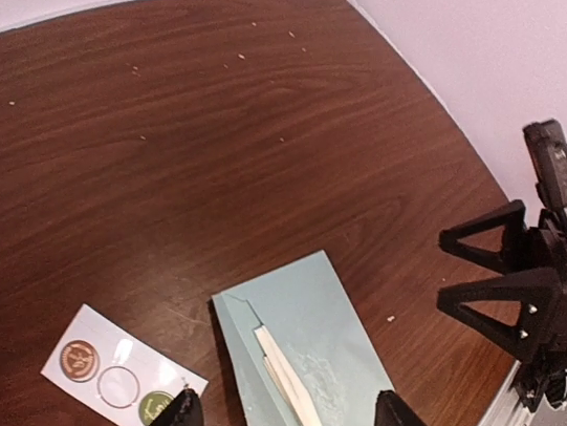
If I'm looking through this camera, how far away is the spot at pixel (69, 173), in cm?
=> 27.8 cm.
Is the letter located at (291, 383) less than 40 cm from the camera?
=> Yes.
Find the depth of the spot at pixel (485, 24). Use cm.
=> 48.2 cm.
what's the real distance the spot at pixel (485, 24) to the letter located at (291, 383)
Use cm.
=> 61.6 cm.
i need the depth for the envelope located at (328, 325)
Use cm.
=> 30.8 cm.
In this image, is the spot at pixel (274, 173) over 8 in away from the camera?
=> Yes.
